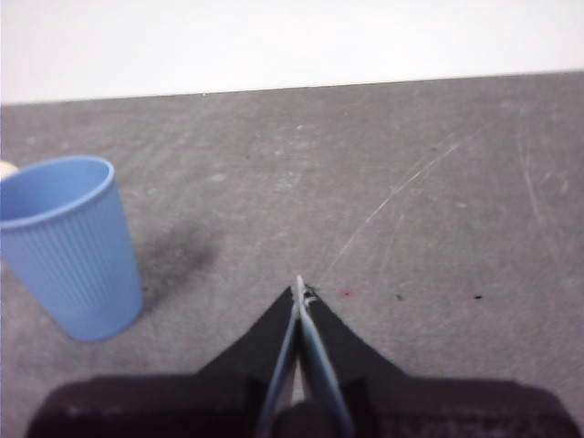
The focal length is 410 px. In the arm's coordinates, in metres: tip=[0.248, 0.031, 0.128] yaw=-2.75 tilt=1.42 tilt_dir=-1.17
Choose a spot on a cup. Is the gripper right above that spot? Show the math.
Cup: at (67, 245)
Where the gripper would land: below the picture
Gap right in the picture ~ -0.133 m
Gap up in the picture ~ 0.091 m
Picture right, in the arm's axes = (cos(yaw), sin(yaw)) = (cos(-2.75), sin(-2.75)) = (-0.924, -0.382)
Picture up, in the arm's axes = (-sin(yaw), cos(yaw)) = (0.382, -0.924)
Move = gap right * picture right + gap up * picture up = -0.133 * (-0.924, -0.382) + 0.091 * (0.382, -0.924) = (0.158, -0.033) m
New position = tip + move = (0.248, 0.031) + (0.158, -0.033) = (0.406, -0.002) m
Distance to move = sqrt(0.158**2 + (-0.033)**2) = 0.161 m
Lined up (within 0.02 m)? 0.161 >= 0.02, so no
